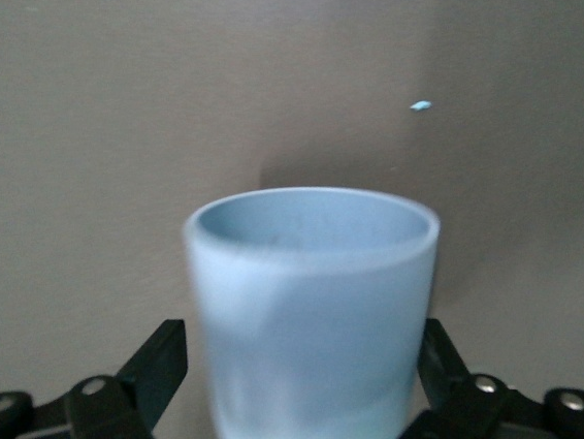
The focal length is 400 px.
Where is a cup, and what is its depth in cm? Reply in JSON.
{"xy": [312, 278], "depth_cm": 10.1}
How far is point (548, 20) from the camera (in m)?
0.16
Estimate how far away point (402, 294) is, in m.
0.12
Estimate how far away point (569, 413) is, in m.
0.09
